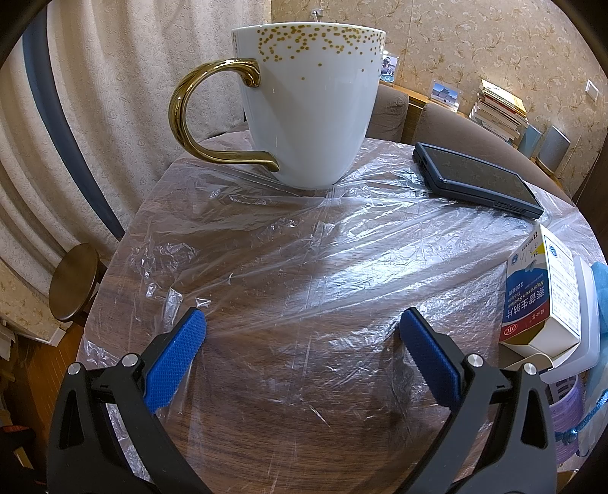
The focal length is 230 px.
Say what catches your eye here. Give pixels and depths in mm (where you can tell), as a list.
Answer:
- medicine box (543,293)
- crinkled clear plastic sheet (304,243)
- gold handle (178,116): 81 mm
- round stool (72,281)
- case (479,179): 168 mm

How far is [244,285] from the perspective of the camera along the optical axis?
12.4 centimetres

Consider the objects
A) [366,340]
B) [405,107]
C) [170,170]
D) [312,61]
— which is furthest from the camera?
[405,107]

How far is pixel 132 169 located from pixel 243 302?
3.675 feet

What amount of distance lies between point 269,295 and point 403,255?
83 millimetres

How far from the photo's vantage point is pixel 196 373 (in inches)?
3.73

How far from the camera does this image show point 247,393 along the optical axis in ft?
0.301

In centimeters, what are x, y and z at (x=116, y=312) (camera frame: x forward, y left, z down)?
(11.0, 11.7, 4.1)

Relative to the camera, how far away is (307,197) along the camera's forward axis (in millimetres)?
161

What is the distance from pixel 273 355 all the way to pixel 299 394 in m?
0.023

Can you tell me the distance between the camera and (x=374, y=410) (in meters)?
0.086

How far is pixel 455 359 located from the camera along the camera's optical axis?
0.064m

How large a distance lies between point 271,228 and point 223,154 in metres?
0.055

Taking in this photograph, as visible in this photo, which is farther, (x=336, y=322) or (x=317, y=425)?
(x=336, y=322)

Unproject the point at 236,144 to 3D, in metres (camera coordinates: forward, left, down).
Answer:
(0.206, 0.063, -0.101)

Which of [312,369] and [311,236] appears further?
[311,236]

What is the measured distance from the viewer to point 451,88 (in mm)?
749

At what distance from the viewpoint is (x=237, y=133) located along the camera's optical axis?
222 millimetres
